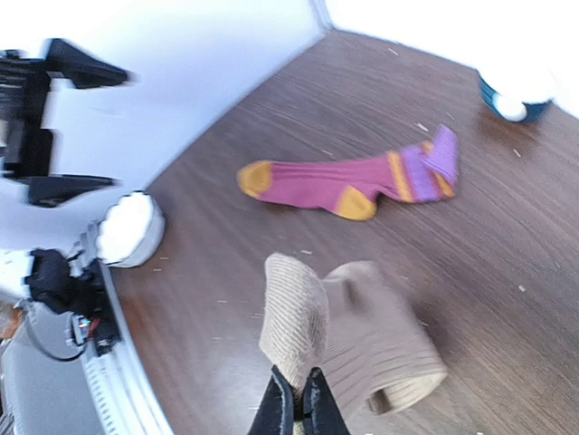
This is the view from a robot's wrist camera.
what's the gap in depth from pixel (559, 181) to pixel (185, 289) By about 12.7 centimetres.
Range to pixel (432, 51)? Around 48.8 centimetres.
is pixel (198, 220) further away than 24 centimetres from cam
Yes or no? Yes
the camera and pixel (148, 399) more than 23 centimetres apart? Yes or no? Yes
